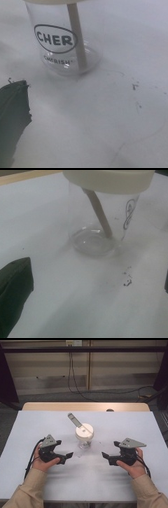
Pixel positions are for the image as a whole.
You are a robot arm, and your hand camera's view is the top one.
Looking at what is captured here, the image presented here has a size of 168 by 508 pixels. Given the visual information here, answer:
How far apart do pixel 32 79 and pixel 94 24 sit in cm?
8.8

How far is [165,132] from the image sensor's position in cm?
15.9

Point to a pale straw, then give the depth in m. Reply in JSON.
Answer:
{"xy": [77, 38], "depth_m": 0.173}

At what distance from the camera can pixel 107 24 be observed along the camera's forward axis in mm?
282

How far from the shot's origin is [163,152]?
0.15 metres

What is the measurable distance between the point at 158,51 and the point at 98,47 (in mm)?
79

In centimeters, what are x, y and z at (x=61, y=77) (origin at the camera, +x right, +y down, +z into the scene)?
(-2.4, -0.7, 21.2)

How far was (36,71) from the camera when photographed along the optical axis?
220 mm

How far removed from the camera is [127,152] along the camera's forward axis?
14.9 centimetres

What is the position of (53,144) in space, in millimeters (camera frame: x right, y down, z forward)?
(-24, 48, 158)

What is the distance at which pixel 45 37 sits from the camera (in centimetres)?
17.5

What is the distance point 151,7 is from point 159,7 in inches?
0.52

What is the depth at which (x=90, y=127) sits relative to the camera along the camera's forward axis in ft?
0.55

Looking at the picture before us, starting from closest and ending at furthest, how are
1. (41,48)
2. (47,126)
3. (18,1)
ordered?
(47,126) < (41,48) < (18,1)

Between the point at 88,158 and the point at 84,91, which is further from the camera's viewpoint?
the point at 84,91

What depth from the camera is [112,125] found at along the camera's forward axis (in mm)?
167

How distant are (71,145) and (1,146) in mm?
90

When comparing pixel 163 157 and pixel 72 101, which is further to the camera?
pixel 72 101
